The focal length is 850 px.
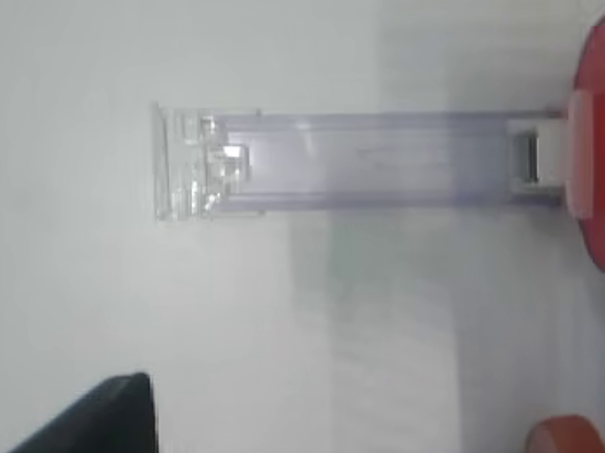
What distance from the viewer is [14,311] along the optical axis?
318 millimetres

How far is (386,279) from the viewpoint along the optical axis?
0.312 meters

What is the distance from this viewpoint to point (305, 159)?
30.8 cm

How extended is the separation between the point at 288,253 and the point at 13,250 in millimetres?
97

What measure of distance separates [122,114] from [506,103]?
13.7 centimetres

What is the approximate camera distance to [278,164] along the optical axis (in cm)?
30.9

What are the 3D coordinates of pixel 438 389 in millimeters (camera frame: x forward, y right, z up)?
(315, 50, -61)

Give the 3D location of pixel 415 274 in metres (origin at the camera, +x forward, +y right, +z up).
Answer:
(0.311, 0.042, -0.018)

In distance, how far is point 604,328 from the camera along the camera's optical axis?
310mm

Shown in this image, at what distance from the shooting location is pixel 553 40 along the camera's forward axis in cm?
30.1

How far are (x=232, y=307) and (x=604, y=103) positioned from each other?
0.149m

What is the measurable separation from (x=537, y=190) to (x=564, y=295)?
43 mm

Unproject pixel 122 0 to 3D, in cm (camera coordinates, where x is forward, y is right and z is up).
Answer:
(30.5, -6.2, 7.9)

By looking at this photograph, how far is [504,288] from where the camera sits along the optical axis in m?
0.310

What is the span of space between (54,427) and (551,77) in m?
0.244

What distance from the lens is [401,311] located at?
12.31 inches

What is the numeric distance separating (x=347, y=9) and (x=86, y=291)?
13.8 centimetres

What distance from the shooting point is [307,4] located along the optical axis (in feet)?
0.994
